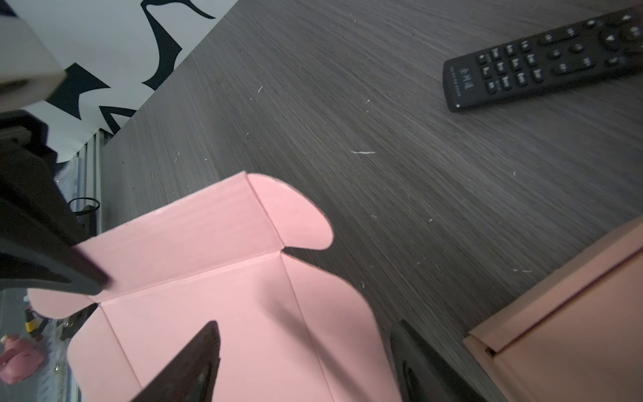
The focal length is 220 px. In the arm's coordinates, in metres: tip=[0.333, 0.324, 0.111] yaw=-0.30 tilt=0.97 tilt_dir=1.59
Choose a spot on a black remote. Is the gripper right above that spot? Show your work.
Black remote: pixel (474, 84)
Where the gripper would land: (315, 329)
Error right in the image ≈ 0.112 m
Error up in the image ≈ 0.153 m
Image right, in the arm's axes = (cos(yaw), sin(yaw)) = (cos(-0.30), sin(-0.30)) = (0.955, -0.296)
Image up, in the arm's axes = (-sin(yaw), cos(yaw)) = (0.296, 0.955)
Move = error right × image right + error up × image up = 0.112 × (0.955, -0.296) + 0.153 × (0.296, 0.955) = (0.152, 0.113) m
New position = tip + move = (0.333, 0.324) + (0.152, 0.113) = (0.485, 0.437) m
Distance to move = √(0.152² + 0.113²) = 0.189 m
Lined up (within 0.02 m)? 0.189 ≥ 0.02, so no
